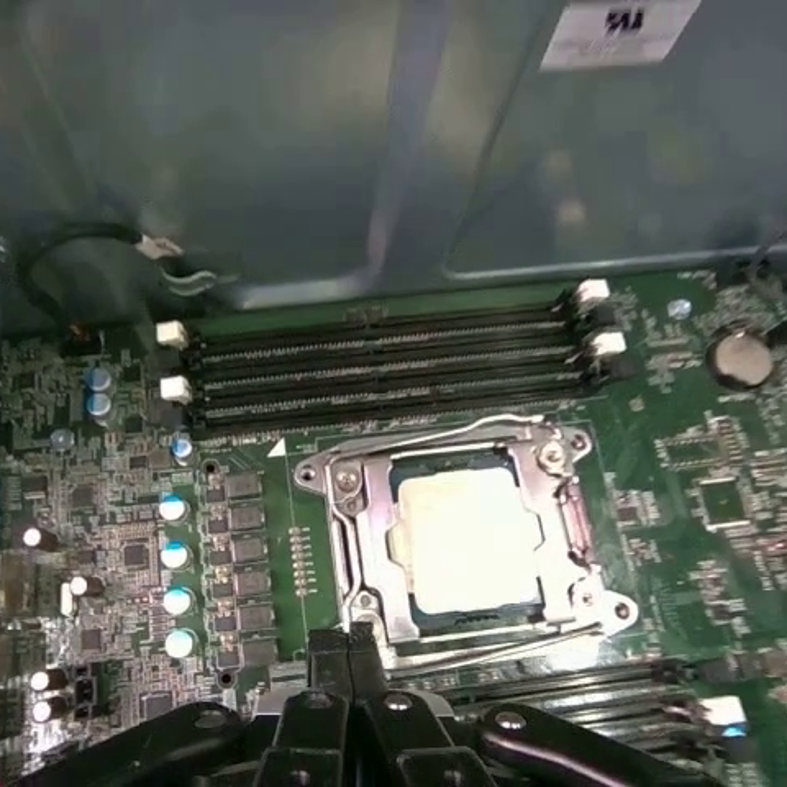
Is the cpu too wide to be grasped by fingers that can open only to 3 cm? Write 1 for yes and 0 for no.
1
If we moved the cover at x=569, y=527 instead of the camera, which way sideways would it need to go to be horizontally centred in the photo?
left
